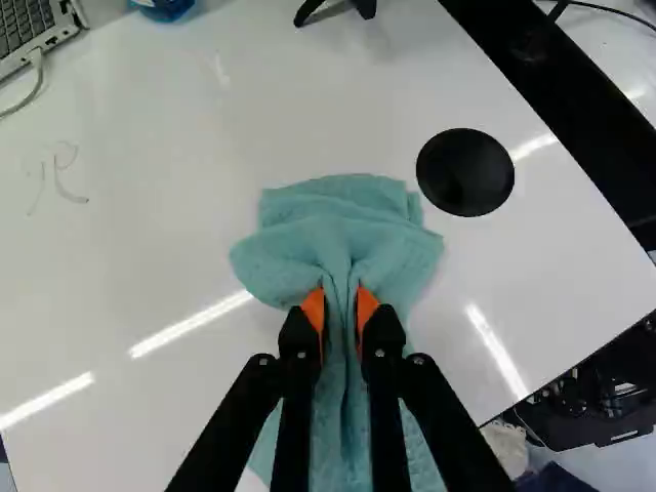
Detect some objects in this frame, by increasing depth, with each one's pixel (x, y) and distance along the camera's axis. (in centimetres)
black round disc: [467, 172]; 22.8 cm
white cloth: [507, 442]; 74.1 cm

